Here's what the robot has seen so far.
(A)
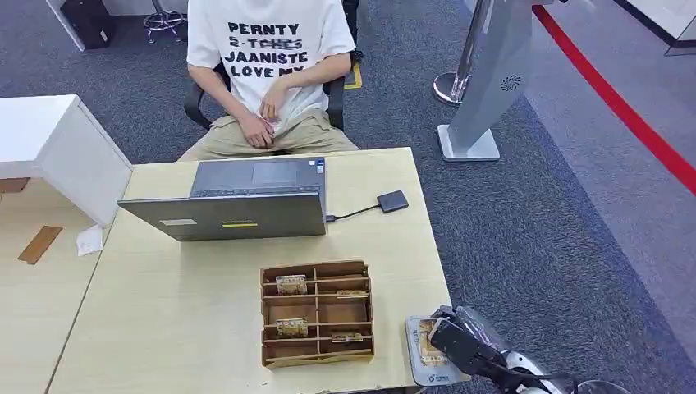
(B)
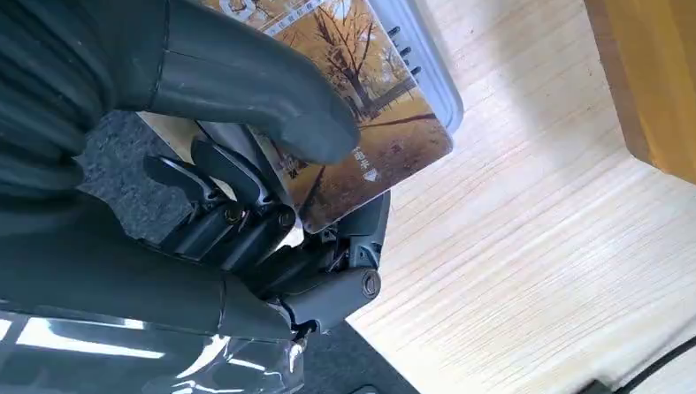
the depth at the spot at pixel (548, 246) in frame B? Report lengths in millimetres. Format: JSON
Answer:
{"value_mm": 234}
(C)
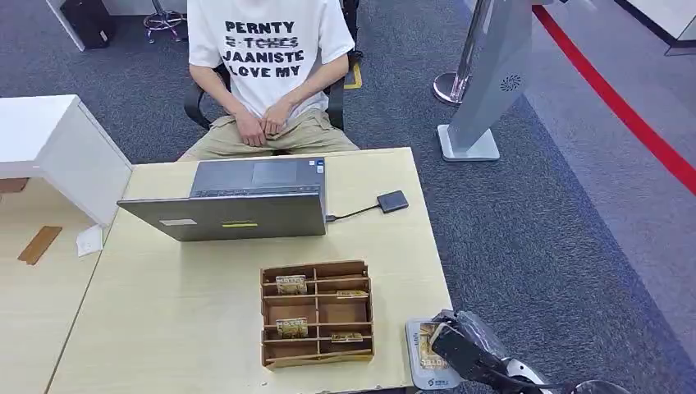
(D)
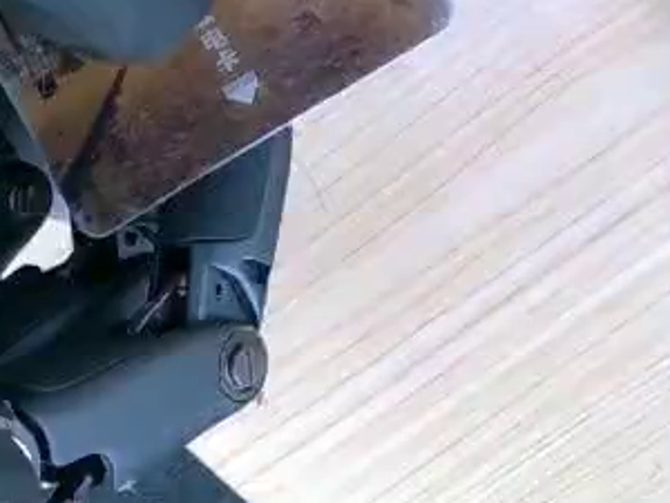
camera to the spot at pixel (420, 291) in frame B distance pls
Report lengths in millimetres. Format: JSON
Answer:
{"value_mm": 231}
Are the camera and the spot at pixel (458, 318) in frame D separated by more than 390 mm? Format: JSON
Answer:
{"value": false}
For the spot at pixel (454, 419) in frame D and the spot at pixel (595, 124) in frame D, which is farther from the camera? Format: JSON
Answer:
{"value": "spot at pixel (454, 419) in frame D"}
